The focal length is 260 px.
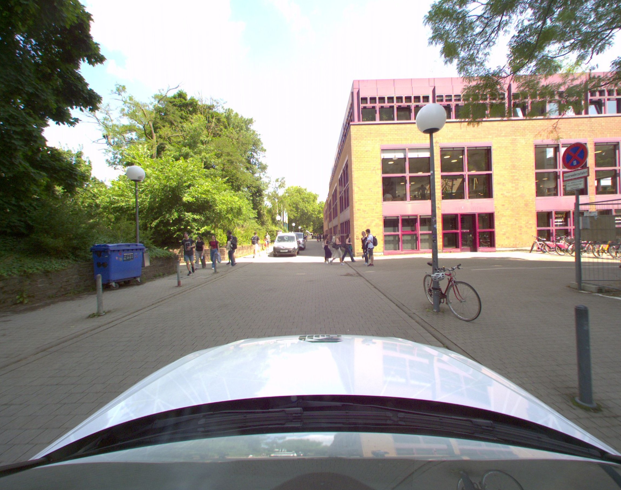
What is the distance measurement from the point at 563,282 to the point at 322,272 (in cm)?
739

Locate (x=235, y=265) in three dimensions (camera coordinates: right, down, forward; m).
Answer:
(-3.91, 1.03, 13.84)

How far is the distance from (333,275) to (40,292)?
332 inches

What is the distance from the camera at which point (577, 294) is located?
5504 millimetres

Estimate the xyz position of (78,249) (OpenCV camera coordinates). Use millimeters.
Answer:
(-7050, 141, 8186)

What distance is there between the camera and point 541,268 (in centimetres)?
964

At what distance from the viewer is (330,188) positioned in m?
42.4

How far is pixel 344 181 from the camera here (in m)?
23.7

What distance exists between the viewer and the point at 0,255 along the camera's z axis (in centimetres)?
644

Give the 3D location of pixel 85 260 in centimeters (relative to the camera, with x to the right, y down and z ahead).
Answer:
(-655, 45, 782)

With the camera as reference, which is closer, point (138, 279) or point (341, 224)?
point (138, 279)

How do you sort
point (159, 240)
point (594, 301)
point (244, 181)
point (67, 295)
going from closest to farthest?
1. point (594, 301)
2. point (67, 295)
3. point (159, 240)
4. point (244, 181)

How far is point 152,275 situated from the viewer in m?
10.3

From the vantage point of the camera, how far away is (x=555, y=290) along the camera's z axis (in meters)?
5.97

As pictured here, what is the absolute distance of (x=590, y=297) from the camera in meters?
5.22

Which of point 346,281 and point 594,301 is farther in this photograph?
point 346,281

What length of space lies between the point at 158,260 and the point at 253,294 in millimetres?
5762

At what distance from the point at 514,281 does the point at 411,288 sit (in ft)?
9.80

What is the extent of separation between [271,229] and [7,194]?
44.0m

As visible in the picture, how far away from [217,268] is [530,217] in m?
20.6

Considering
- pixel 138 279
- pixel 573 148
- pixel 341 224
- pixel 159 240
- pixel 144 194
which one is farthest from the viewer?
pixel 341 224

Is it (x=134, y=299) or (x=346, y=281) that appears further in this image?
(x=346, y=281)

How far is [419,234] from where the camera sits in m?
18.1
